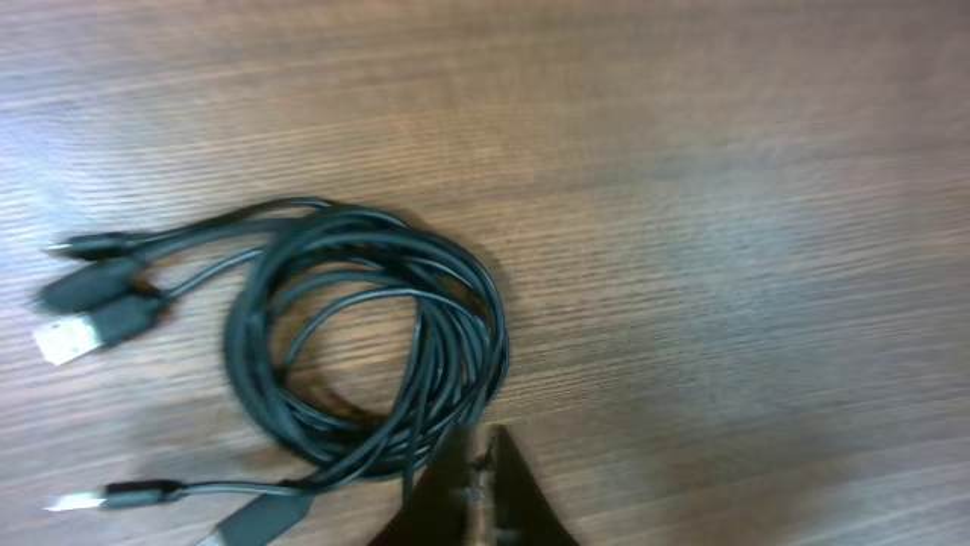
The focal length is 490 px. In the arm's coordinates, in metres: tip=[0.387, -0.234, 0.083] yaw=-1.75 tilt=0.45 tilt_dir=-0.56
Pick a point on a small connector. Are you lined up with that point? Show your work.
Small connector: pixel (93, 331)
Spot straight below the gripper: (442, 357)
Offset right in the picture ≈ -0.116 m
Offset up in the picture ≈ 0.012 m
Picture right, in the arm's axes = (cos(yaw), sin(yaw)) = (cos(-1.75), sin(-1.75)) = (-0.178, -0.984)
Picture up, in the arm's axes = (-sin(yaw), cos(yaw)) = (0.984, -0.178)
Move = offset right · picture right + offset up · picture up = -0.116 · (-0.178, -0.984) + 0.012 · (0.984, -0.178) = (0.032, 0.112) m
New position = tip + move = (0.387, -0.234) + (0.032, 0.112) = (0.419, -0.122) m
Distance to move = √(0.032² + 0.112²) = 0.116 m
Lined up (within 0.02 m)? 0.116 ≥ 0.02, so no
